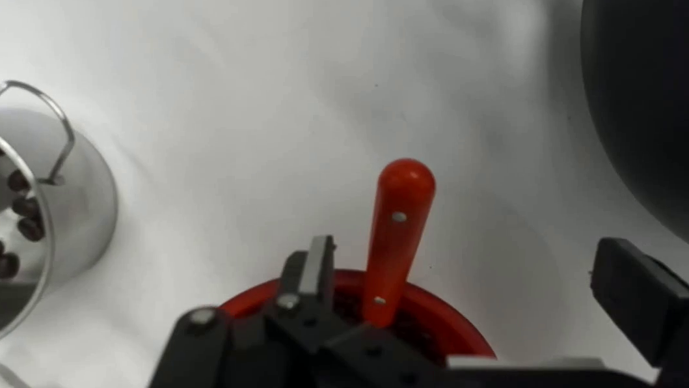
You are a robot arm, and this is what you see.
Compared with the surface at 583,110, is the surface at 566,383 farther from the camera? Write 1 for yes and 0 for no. 0
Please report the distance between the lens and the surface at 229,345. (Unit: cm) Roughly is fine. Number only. 10
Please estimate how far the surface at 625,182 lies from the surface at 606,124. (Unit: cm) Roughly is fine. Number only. 3
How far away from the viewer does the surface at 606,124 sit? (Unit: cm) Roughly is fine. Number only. 20
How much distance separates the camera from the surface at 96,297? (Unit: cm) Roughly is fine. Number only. 25
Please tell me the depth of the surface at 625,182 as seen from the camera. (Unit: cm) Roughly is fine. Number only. 21
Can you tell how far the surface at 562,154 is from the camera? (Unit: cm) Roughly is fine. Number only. 24
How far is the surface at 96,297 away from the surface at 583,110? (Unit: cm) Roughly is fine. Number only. 27
